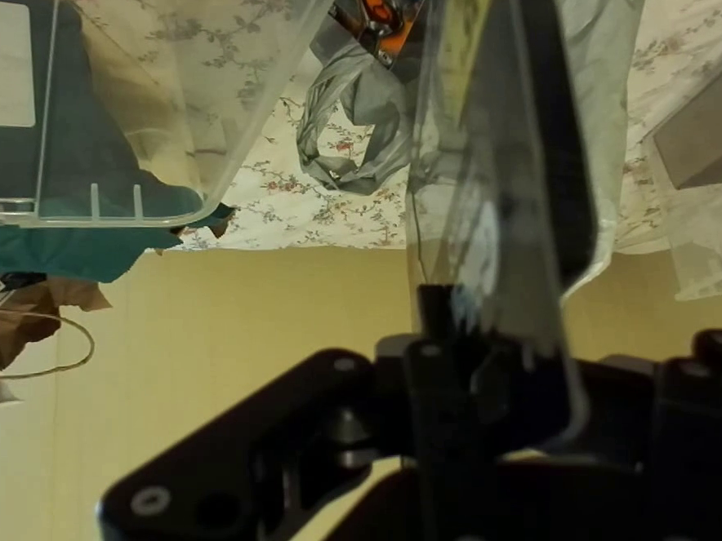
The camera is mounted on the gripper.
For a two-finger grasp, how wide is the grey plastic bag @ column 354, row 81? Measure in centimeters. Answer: Something like 11 cm.
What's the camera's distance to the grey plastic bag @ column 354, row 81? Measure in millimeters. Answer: About 539 mm from the camera.
